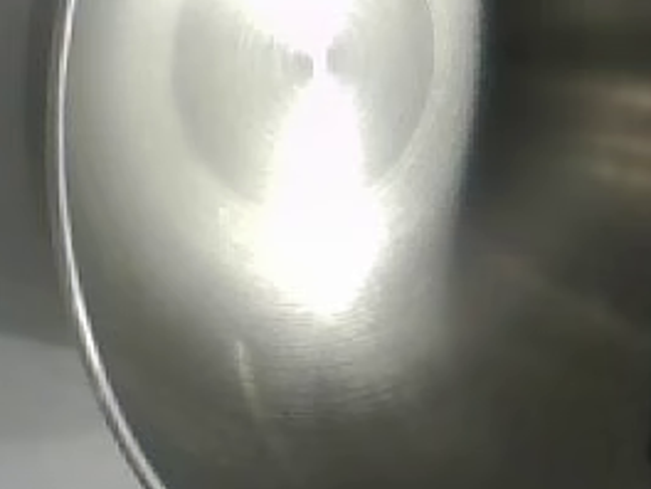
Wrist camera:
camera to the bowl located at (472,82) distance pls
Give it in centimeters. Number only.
32.1
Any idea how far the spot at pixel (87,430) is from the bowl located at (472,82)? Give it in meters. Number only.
0.126
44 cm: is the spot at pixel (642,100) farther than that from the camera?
No
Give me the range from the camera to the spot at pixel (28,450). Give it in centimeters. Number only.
29.4
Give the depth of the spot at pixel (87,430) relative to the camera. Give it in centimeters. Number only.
30.2
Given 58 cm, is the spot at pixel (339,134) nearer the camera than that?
Yes
